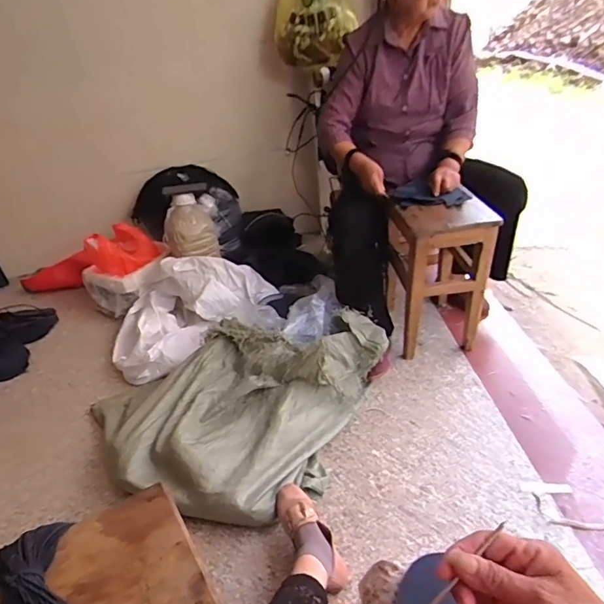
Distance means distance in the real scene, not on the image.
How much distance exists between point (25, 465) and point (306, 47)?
1.722 meters

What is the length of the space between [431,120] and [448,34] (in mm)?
233

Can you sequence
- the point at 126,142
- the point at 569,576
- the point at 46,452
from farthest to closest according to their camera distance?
1. the point at 126,142
2. the point at 46,452
3. the point at 569,576

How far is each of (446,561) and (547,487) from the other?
2.906ft

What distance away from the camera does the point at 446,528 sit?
3.167ft

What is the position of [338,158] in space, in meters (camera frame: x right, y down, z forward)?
(0.117, -0.456, 1.639)

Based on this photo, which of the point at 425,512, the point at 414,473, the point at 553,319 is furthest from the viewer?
the point at 553,319

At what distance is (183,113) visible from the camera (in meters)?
2.314

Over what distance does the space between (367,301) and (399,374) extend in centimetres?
28.2

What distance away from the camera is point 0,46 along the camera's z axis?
2.102 m

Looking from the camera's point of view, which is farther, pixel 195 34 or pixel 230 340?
pixel 195 34

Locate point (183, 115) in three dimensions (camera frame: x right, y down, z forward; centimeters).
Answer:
(-56.6, -84.9, 231.9)

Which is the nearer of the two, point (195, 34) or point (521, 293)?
point (521, 293)

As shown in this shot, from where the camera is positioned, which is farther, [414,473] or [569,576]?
[414,473]

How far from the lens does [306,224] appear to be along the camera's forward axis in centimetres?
238.8

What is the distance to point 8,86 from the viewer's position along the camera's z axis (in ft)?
7.138

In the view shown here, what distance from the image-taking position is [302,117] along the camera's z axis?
2069mm

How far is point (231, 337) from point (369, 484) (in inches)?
21.94

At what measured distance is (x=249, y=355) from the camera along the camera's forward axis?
1283 mm

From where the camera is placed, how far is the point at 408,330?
150.9 cm

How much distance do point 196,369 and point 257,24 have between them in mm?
1485

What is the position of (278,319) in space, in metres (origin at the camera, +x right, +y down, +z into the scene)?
(-0.077, 0.069, 1.480)

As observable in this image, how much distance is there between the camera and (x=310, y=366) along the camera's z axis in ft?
3.798
